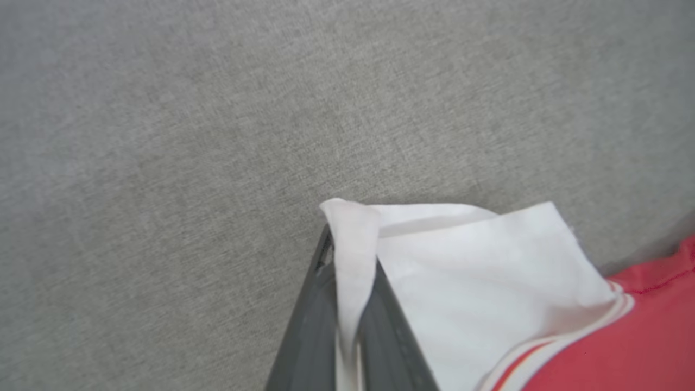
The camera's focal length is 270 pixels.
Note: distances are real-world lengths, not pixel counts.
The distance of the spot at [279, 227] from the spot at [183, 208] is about 0.05 m.
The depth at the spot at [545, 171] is 0.13 m.
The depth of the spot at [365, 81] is 0.13 m.
